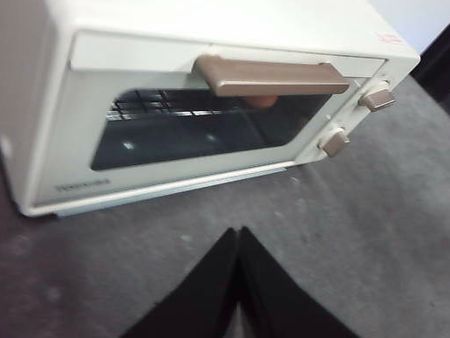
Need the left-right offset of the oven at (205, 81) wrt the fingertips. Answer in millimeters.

left 22 mm

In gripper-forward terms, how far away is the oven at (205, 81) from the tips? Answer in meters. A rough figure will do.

0.14 m

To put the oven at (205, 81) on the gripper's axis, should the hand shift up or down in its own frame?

up

